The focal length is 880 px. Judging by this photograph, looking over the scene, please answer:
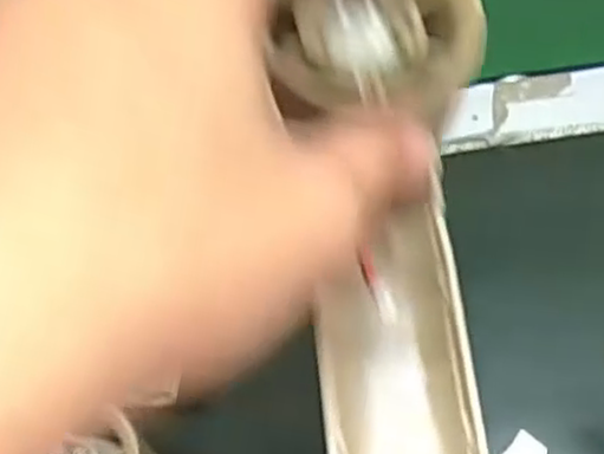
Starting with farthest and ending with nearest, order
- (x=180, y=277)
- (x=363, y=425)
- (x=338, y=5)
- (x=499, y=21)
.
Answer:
1. (x=499, y=21)
2. (x=338, y=5)
3. (x=363, y=425)
4. (x=180, y=277)

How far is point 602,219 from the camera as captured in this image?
1.259ft

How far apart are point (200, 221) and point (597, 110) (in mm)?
304

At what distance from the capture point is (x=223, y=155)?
0.14 meters

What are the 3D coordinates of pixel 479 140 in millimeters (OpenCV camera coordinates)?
(79, -39, 388)

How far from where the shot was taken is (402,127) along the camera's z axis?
200 millimetres

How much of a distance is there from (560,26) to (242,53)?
1.238 feet

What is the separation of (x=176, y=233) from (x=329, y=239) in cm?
2.9

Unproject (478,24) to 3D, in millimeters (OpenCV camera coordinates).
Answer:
(43, -49, 212)

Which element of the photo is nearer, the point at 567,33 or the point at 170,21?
the point at 170,21

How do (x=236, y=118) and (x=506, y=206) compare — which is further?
(x=506, y=206)

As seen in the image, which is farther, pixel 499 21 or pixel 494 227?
pixel 499 21

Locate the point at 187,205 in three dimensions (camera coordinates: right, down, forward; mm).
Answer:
(-17, -3, 132)

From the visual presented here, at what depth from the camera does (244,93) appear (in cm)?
14.3

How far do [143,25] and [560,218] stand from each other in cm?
28.4

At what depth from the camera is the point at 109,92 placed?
0.437ft

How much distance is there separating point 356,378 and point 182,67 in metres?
0.09

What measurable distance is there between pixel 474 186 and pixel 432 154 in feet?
0.60

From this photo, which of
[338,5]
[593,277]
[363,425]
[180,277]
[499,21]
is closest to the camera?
[180,277]

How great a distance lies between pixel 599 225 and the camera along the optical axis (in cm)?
38.4

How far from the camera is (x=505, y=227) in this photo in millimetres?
386

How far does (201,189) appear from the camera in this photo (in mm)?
134

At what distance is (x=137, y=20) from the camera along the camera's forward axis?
140mm
